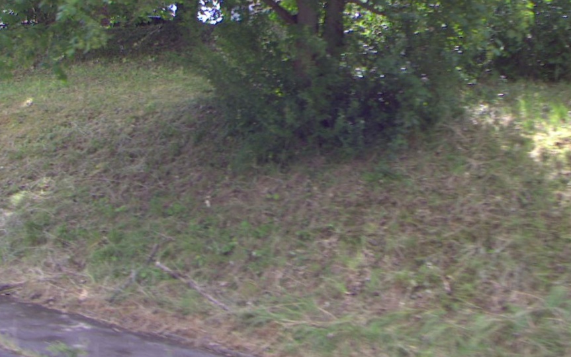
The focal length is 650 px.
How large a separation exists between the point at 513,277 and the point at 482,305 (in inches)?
18.6

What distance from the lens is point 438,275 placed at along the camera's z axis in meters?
6.26

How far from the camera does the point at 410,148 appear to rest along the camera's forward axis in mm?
8196

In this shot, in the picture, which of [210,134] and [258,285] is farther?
[210,134]

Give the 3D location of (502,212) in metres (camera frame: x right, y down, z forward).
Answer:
(2.32, 0.35, 7.07)

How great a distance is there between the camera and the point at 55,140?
10904 mm

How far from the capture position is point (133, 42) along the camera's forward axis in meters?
19.1

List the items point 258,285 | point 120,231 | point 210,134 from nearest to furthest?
point 258,285 → point 120,231 → point 210,134

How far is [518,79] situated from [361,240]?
221 inches

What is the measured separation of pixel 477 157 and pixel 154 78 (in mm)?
8506

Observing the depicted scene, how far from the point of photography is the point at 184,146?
393 inches

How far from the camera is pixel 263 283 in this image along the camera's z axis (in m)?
6.67

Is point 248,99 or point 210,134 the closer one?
point 248,99

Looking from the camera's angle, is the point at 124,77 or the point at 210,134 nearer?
the point at 210,134

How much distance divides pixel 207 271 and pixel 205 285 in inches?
7.6

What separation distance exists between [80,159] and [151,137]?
45.4 inches

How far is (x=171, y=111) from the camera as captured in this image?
11312mm

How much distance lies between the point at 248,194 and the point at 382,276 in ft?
8.09

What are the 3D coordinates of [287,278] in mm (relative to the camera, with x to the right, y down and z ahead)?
(18, 984, 6665)

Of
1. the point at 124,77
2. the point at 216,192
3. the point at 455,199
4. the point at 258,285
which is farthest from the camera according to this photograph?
the point at 124,77

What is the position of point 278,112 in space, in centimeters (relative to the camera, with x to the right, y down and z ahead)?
(-11, -89, 930)

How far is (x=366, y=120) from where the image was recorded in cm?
889

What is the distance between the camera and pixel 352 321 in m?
5.85
